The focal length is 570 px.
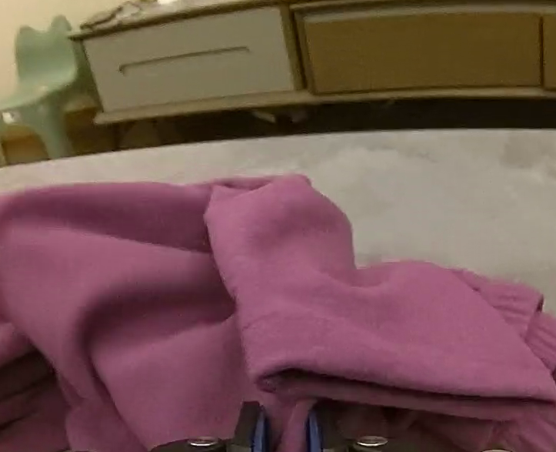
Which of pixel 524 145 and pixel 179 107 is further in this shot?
pixel 179 107

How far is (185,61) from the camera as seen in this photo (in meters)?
1.49

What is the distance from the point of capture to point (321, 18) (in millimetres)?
1298

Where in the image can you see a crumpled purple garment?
[161,303]

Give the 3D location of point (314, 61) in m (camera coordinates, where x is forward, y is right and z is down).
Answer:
(1.360, 0.085, -0.402)

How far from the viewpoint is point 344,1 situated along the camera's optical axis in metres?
1.29

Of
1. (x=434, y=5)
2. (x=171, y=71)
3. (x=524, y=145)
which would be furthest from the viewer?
(x=171, y=71)

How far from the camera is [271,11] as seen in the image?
1.35 metres

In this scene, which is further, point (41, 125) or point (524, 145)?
point (41, 125)

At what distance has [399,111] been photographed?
147.7cm

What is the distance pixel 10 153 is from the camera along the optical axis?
1982mm

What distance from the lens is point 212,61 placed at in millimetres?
1465

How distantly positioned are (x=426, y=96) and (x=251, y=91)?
453mm

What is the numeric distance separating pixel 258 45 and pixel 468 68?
0.52 meters

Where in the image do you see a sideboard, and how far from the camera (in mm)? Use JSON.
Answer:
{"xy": [405, 41], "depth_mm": 1274}

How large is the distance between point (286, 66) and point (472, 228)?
1.12 metres

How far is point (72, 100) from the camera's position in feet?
6.02

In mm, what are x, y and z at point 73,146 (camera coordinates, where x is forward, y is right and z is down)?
(1838, -684, -281)

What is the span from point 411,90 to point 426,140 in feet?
2.96
